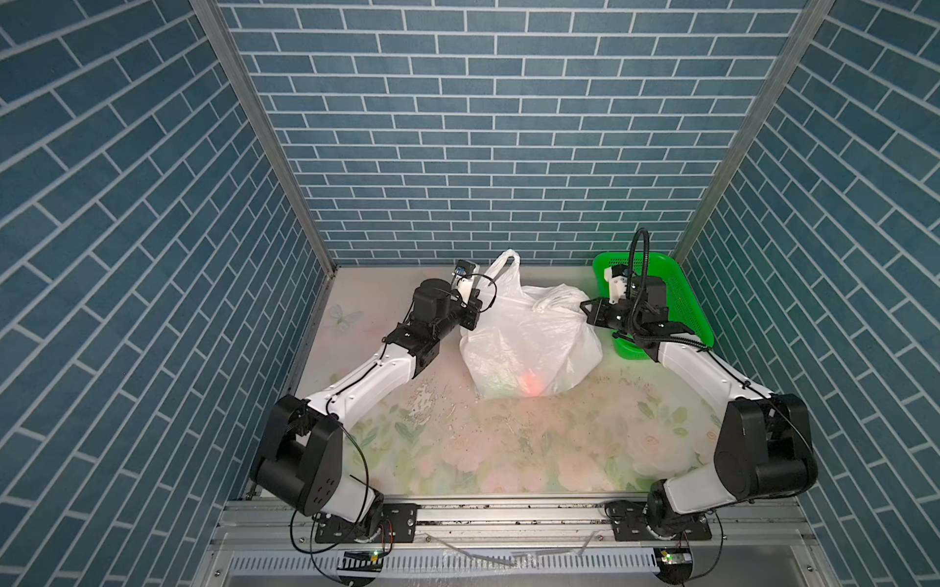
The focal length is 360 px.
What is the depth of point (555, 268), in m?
1.26
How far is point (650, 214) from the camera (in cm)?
112.7
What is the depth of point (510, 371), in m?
0.89
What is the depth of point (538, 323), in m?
0.86
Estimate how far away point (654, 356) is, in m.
0.66
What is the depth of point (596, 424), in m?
0.90
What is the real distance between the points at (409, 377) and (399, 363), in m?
0.04
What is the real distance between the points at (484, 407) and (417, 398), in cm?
17.7
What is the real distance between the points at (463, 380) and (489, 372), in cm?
12.2
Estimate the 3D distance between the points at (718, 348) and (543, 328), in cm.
56.5
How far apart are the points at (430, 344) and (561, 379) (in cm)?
40.4
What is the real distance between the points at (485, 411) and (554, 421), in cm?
17.3
